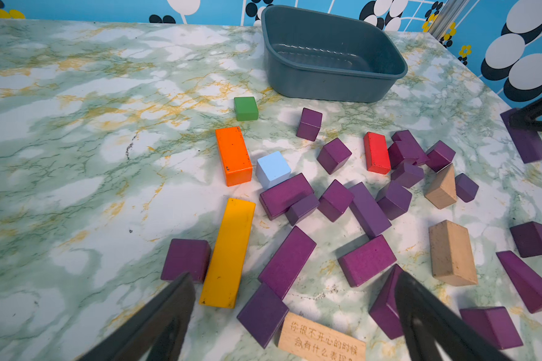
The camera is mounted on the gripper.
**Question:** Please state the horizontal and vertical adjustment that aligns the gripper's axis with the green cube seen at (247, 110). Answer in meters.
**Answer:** 0.061 left / 0.023 up

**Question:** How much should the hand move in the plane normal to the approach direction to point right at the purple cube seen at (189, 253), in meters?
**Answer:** 0.085 left / 0.051 down

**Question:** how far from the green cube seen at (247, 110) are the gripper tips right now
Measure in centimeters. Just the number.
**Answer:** 23.9

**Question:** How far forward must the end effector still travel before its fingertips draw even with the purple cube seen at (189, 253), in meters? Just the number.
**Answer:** 0.061

